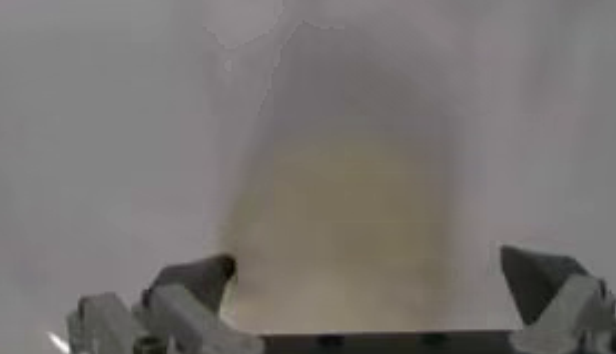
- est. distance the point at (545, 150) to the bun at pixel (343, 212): 79 mm
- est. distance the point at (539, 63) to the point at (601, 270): 80 mm
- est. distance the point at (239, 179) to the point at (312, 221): 31 mm
